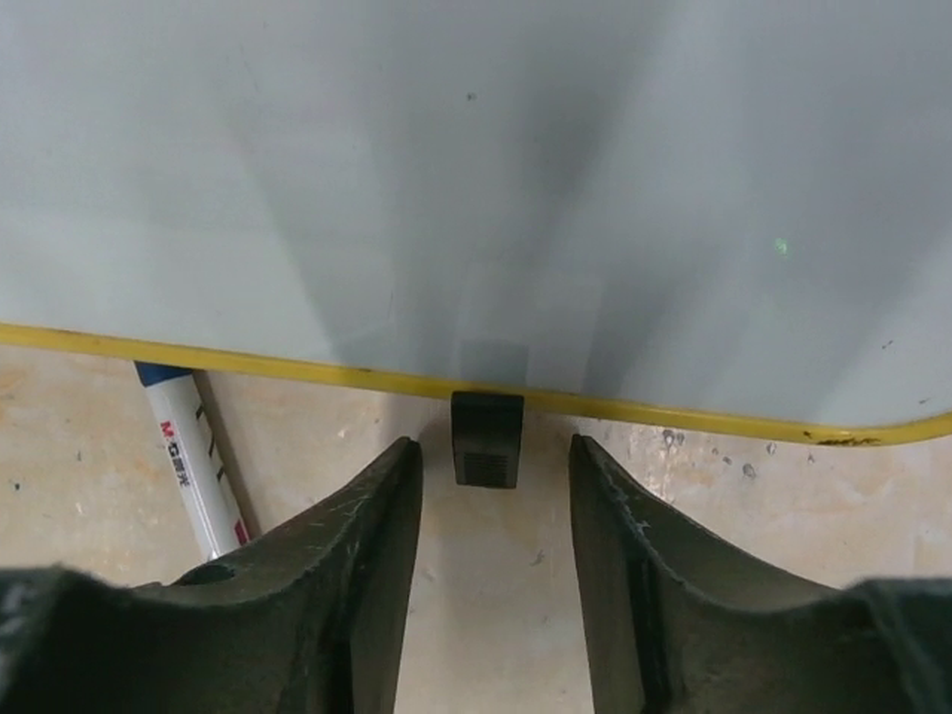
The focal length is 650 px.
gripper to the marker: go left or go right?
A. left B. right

A

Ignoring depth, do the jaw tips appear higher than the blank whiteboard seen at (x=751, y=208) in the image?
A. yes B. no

B

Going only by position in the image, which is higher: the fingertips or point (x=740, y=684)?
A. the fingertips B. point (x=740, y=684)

A

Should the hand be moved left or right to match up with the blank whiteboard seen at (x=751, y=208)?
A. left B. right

B

